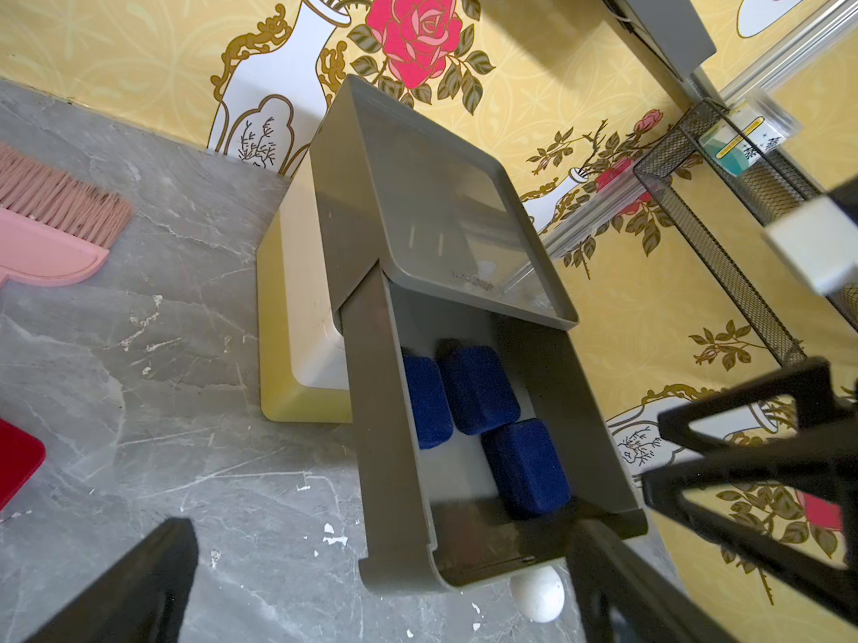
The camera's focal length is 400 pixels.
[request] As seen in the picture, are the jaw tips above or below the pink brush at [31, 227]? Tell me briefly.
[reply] The jaw tips appear below the pink brush at [31, 227] in the picture.
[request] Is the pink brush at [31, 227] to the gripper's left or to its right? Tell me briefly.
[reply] Left, I think.
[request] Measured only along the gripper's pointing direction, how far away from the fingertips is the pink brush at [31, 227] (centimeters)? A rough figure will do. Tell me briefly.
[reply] 26 cm forward.
